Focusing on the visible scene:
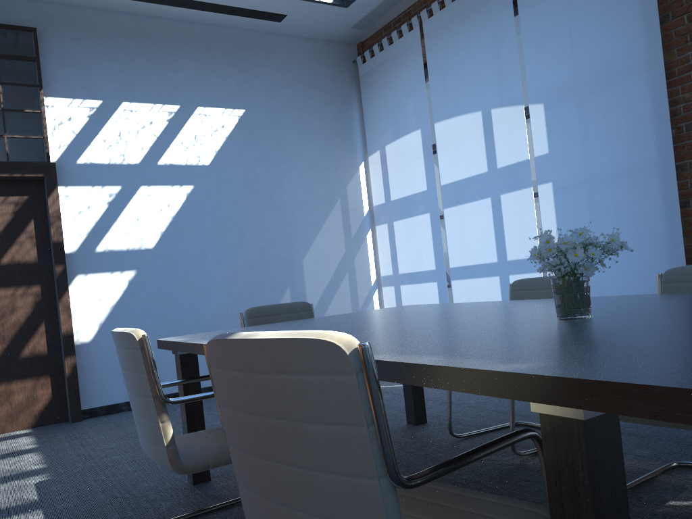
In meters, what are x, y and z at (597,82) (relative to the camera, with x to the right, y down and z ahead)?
(1.95, -1.56, 4.65)

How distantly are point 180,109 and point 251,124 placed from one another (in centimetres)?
80

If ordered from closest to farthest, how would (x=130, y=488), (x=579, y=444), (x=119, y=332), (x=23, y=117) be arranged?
(x=579, y=444)
(x=119, y=332)
(x=130, y=488)
(x=23, y=117)

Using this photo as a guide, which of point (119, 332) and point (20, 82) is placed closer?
point (119, 332)

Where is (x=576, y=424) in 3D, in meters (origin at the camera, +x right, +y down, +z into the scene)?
(0.41, 0.25, 1.07)

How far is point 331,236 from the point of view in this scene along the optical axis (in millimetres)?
7191

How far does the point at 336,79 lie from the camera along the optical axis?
7357mm

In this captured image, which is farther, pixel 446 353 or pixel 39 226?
pixel 39 226

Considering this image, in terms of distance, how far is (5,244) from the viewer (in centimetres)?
548

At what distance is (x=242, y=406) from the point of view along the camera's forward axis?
128cm

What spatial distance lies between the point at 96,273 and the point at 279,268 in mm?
1940

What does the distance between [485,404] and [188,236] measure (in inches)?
139

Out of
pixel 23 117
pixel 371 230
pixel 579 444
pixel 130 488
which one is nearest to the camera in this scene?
pixel 579 444

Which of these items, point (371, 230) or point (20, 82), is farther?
point (371, 230)

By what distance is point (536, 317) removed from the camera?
7.02ft

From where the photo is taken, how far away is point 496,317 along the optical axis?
2.33 metres

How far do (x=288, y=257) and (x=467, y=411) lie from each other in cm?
322

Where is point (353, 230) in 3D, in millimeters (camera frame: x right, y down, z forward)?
(87, -655, 7353)

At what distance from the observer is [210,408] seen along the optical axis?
218 inches

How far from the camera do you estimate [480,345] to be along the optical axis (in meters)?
1.52

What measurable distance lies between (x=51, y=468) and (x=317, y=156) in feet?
14.8

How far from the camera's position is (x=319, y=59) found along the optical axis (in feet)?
23.8

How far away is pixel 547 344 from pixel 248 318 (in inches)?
110
